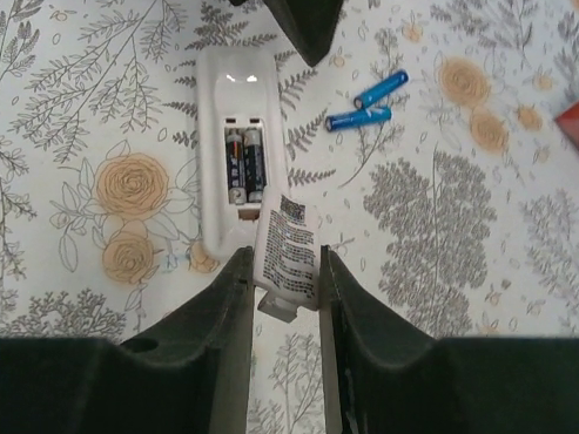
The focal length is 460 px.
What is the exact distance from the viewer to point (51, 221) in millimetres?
245

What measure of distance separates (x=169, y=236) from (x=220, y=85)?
3.70 inches

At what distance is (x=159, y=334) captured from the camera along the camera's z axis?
82 mm

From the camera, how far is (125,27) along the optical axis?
28.7 centimetres

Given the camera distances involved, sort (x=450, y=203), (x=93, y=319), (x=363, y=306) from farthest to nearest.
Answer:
(x=450, y=203) → (x=93, y=319) → (x=363, y=306)

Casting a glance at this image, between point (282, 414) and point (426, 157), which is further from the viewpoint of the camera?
point (426, 157)

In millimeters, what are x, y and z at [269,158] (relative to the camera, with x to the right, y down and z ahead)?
(-11, -33, 262)

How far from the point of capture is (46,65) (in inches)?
10.62

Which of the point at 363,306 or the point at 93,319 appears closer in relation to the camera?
the point at 363,306

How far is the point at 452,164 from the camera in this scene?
11.99 inches

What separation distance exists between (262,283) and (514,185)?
24.1cm

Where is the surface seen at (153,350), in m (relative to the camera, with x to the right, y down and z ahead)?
(-0.021, 0.020, 0.072)

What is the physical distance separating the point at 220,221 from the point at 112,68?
0.396ft

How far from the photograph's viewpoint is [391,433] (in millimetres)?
57

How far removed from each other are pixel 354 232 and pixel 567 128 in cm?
18.4

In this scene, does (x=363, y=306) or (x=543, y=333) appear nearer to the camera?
(x=363, y=306)

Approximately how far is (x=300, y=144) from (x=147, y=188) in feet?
0.312

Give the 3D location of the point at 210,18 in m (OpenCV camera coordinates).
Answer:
(-0.052, -0.132, 0.302)

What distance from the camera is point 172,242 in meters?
0.254

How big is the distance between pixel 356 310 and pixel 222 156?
7.03 inches

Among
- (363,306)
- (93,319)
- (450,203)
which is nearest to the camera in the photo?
(363,306)

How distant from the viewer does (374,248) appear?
27.6 centimetres

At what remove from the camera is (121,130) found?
267mm
